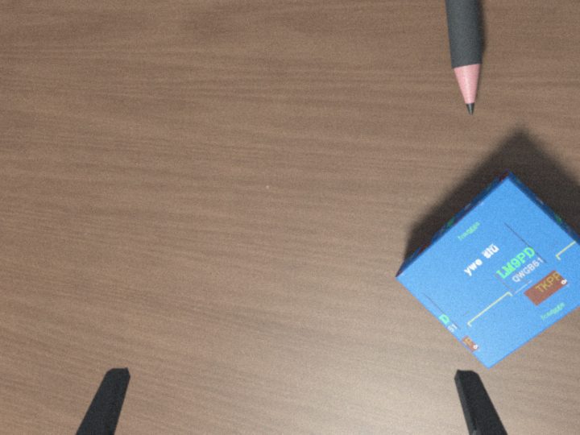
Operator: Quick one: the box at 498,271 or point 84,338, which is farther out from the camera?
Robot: point 84,338
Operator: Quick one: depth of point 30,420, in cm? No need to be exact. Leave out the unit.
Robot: 42
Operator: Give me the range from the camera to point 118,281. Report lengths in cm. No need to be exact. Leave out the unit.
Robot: 35
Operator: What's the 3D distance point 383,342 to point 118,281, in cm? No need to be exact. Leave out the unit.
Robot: 18
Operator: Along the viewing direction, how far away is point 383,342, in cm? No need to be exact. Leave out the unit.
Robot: 29
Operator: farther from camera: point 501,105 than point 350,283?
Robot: nope
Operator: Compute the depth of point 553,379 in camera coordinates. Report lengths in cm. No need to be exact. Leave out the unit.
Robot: 25
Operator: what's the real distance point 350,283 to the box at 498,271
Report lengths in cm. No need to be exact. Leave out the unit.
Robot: 8
